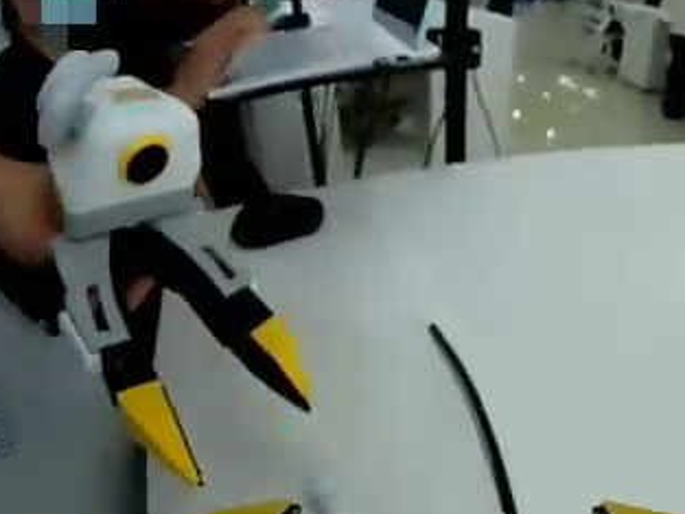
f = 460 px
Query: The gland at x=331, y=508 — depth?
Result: Around 243 mm
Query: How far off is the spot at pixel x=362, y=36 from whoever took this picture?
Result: Around 621 mm
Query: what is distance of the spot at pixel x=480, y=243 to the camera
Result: Around 432 mm
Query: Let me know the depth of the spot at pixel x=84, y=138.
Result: Around 178 mm
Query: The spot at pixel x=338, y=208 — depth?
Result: Around 510 mm
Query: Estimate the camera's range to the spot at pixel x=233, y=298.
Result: Around 220 mm
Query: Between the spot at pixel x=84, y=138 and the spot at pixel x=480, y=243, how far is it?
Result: Around 358 mm
